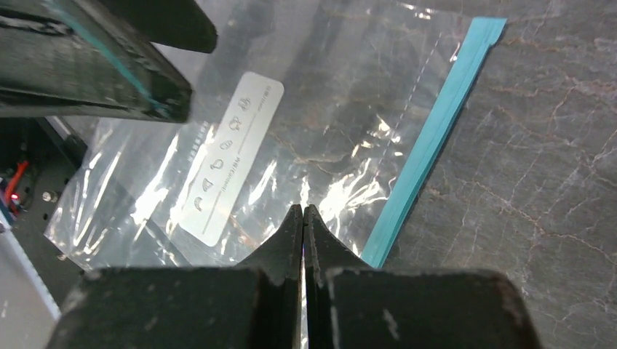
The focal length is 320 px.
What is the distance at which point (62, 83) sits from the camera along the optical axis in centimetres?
8.7

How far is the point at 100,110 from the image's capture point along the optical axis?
0.093 m

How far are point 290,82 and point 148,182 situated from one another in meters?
0.141

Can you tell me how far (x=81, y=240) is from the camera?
26.9 centimetres

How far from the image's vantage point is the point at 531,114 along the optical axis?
0.160 meters

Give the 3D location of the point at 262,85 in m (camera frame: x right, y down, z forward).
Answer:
(-0.032, -0.064, 0.222)

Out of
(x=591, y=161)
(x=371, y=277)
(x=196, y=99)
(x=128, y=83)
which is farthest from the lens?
(x=196, y=99)

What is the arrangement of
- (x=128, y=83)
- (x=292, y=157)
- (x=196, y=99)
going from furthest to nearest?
(x=196, y=99), (x=292, y=157), (x=128, y=83)

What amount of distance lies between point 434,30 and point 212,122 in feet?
0.529

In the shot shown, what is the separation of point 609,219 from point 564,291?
39 millimetres

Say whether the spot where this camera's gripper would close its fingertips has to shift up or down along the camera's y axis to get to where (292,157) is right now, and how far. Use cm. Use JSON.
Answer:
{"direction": "up", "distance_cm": 2.9}

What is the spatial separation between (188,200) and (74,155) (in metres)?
0.141

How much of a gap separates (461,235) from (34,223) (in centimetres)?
36.0

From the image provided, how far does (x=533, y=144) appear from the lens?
158 millimetres

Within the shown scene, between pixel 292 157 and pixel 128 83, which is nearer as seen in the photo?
pixel 128 83

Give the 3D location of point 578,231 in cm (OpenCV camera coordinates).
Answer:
(12.9, 2.7, 14.8)

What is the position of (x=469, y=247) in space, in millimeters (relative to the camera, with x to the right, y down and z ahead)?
(86, 38, 164)

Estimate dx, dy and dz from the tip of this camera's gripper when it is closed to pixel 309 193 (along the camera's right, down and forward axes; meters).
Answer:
(0.003, -0.006, 0.051)

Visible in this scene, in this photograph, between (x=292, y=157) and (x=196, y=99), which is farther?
(x=196, y=99)

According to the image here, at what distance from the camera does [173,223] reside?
239 mm

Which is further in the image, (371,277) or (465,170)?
(465,170)

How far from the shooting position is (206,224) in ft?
0.746

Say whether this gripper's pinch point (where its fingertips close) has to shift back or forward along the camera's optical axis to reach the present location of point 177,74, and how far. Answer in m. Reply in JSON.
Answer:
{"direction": "back", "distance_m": 0.055}

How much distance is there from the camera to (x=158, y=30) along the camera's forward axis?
0.507ft

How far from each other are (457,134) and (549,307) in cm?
9.5

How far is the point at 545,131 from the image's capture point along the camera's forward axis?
157mm

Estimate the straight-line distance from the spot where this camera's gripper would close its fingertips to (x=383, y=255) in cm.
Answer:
6.1
